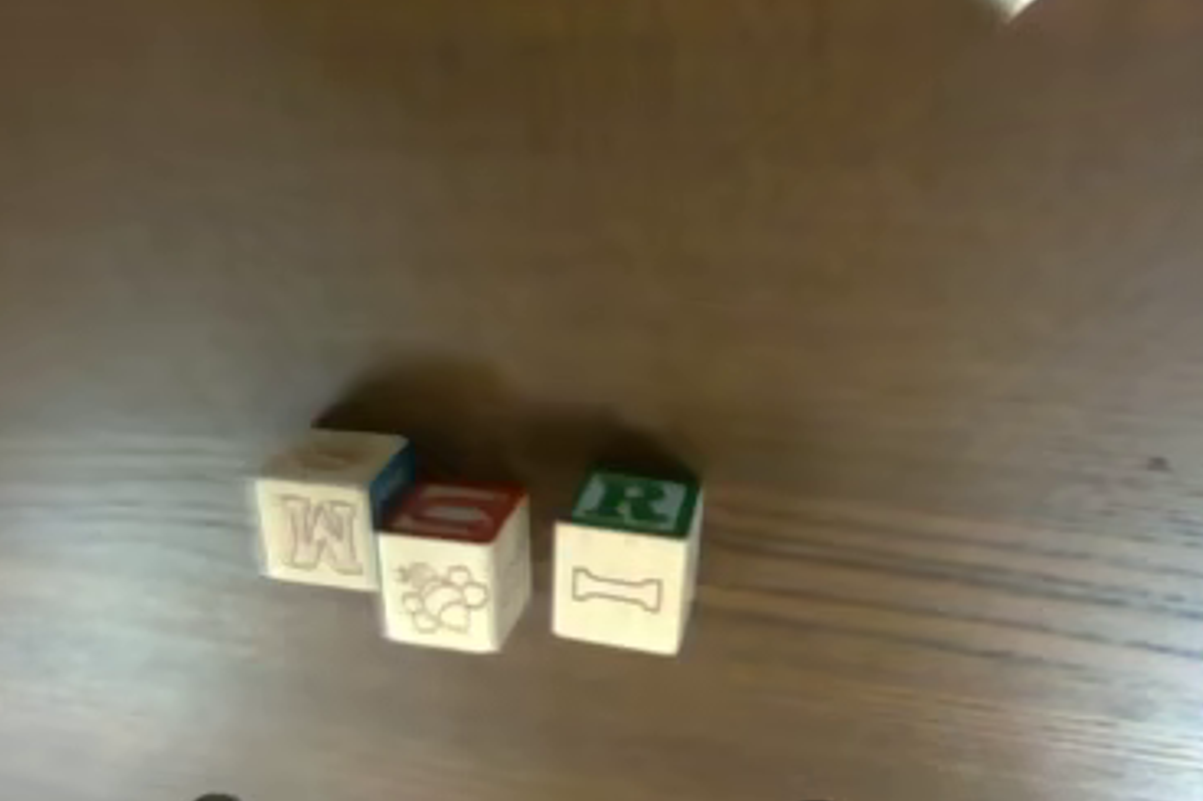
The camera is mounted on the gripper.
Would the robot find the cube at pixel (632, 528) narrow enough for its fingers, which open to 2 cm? No.
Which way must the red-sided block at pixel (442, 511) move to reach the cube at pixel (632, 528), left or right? Right.
